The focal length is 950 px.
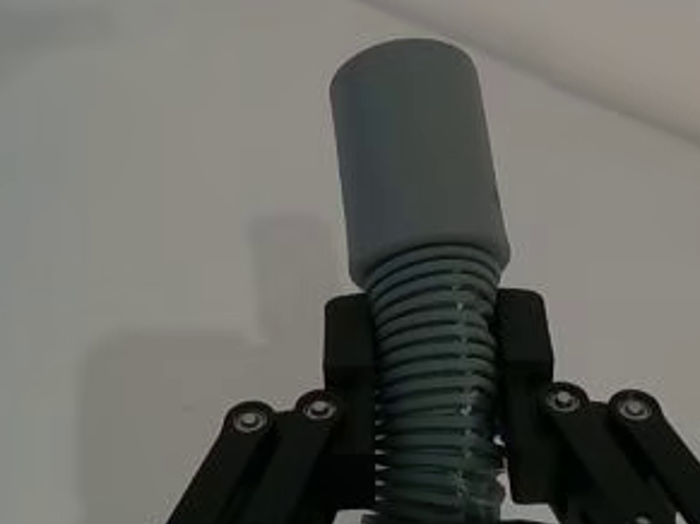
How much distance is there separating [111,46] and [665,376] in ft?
0.73

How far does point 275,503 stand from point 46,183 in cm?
19.7

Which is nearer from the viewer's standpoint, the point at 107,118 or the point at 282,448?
the point at 282,448

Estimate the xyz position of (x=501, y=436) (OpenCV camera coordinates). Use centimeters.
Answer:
(2.5, 2.9, 15.7)

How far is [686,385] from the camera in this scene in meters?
0.29

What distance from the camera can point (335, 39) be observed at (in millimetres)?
360

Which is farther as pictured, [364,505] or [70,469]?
[70,469]

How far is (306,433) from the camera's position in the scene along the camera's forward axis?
149 millimetres

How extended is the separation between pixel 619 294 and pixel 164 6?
0.20 metres

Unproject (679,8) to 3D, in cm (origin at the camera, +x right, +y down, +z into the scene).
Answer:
(12.6, -9.7, 35.2)

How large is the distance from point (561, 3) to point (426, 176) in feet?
0.75

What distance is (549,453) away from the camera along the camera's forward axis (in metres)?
0.15

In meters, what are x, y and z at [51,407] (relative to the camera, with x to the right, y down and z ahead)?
(-0.081, 0.039, 0.263)

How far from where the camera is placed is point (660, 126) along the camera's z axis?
351mm

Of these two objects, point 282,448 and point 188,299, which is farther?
point 188,299

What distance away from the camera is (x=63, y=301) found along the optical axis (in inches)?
11.09

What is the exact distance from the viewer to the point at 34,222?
0.30 m

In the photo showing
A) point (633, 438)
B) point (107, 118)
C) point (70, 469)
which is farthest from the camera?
point (107, 118)

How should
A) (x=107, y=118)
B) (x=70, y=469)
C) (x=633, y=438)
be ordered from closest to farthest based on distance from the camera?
(x=633, y=438) < (x=70, y=469) < (x=107, y=118)

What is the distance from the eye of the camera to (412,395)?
160 mm

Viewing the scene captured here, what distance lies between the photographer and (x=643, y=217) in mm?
324

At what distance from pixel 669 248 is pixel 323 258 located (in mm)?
118

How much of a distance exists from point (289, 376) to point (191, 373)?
0.092 feet
